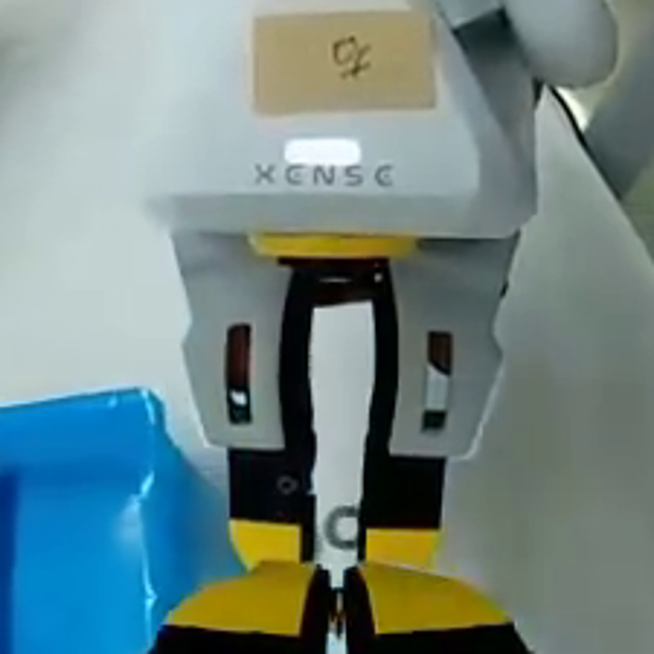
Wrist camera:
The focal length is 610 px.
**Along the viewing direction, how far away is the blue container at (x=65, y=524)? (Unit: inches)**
That's 9.8 inches.

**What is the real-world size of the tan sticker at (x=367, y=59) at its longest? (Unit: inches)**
About 1.0 inches.

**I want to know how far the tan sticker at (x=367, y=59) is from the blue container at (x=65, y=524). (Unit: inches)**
approx 10.0 inches

